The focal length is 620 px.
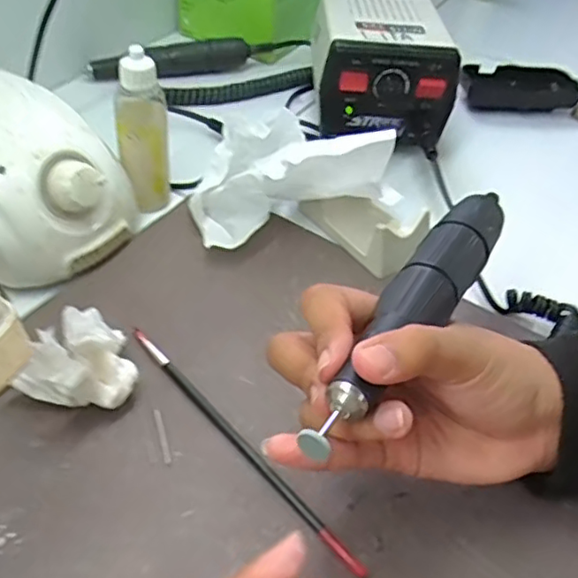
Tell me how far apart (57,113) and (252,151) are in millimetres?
124

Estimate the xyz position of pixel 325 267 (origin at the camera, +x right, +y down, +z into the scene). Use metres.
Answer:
(0.024, -0.014, 0.399)

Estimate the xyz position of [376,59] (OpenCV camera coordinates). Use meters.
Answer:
(0.063, -0.164, 0.443)

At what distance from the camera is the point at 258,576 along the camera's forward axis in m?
0.177

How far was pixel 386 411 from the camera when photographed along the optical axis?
0.216m

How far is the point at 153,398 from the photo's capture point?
0.311 metres

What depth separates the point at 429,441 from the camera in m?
0.256

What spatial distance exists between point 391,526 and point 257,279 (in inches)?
6.51

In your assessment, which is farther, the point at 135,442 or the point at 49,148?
the point at 49,148

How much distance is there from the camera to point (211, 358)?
337 mm

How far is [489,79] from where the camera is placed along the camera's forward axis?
1.899ft

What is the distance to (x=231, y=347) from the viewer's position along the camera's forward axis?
342 mm

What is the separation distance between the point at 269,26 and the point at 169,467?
43.8cm

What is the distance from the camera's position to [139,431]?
0.297 metres

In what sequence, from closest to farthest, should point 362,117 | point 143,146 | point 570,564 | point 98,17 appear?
point 570,564
point 143,146
point 362,117
point 98,17

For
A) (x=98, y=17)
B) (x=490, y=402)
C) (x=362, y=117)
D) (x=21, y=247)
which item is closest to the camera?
(x=490, y=402)

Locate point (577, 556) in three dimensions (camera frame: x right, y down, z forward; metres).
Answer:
(0.127, 0.118, 0.275)

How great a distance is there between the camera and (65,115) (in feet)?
1.207

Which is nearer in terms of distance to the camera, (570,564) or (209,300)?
(570,564)

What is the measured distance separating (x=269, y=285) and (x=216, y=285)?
3.2 centimetres

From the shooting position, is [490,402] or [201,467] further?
[201,467]

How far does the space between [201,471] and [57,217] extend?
0.538ft
